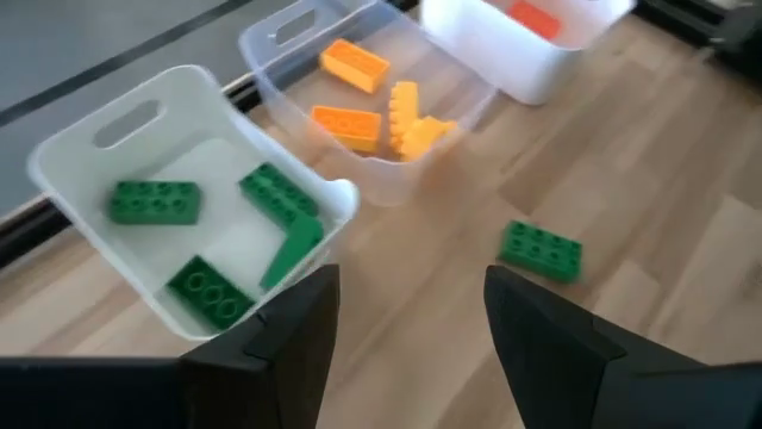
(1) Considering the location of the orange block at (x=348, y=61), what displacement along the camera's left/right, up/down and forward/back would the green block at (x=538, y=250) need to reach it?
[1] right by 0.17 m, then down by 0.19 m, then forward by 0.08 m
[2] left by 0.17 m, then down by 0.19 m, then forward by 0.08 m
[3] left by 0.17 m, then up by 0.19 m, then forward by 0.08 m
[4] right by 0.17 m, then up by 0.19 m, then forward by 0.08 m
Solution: [3]
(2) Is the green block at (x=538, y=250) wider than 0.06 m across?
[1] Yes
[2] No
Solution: [2]
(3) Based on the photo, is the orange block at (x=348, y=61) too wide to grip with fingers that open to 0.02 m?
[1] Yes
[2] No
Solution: [1]
